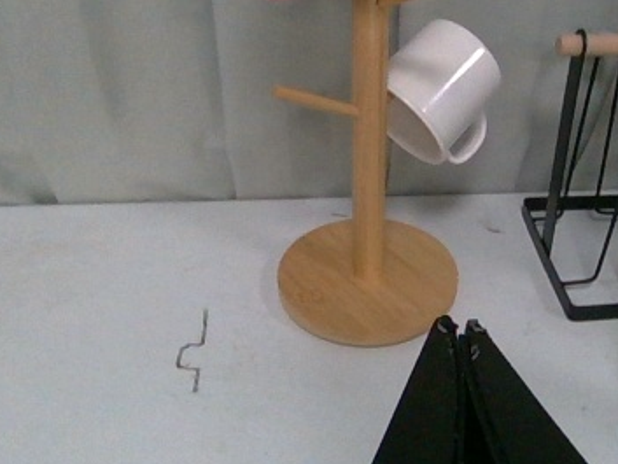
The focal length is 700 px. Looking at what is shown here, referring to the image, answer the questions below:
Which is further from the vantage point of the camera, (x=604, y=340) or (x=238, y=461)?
(x=604, y=340)

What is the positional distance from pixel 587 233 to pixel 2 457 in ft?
1.375

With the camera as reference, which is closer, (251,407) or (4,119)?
(251,407)

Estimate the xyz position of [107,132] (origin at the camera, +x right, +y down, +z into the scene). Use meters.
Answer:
(-0.148, -0.075, 0.530)

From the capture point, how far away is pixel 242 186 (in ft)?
1.867

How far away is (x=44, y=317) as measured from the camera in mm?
491

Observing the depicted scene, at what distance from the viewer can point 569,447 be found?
0.241 ft

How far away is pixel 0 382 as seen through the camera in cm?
44.6

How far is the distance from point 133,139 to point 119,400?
7.82 inches

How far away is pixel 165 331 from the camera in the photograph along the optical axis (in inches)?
18.60

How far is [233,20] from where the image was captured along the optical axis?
0.456 metres

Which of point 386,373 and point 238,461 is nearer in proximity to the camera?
point 238,461

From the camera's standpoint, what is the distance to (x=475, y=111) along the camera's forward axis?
431 mm

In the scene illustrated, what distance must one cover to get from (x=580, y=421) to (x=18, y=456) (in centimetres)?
31.2

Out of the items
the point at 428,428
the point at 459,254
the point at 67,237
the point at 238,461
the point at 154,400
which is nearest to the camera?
the point at 428,428

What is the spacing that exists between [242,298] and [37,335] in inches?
5.21

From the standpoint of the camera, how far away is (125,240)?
554 millimetres

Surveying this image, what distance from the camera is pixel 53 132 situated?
530 mm

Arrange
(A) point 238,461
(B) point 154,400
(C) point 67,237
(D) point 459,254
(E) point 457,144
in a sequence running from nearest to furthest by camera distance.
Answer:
(A) point 238,461 → (B) point 154,400 → (E) point 457,144 → (D) point 459,254 → (C) point 67,237

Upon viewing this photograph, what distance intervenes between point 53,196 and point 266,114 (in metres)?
0.201

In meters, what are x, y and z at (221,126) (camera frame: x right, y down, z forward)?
(-0.064, -0.079, 0.526)

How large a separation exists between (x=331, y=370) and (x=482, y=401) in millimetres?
363

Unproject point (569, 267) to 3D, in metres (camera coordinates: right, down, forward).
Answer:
(0.191, 0.026, 0.498)
